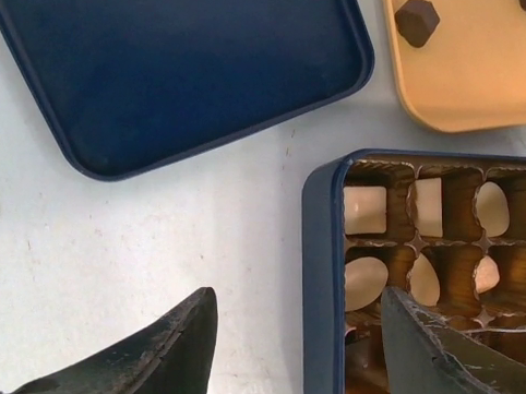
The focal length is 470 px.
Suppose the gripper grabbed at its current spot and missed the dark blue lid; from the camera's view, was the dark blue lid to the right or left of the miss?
left

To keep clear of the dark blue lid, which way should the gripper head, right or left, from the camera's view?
right

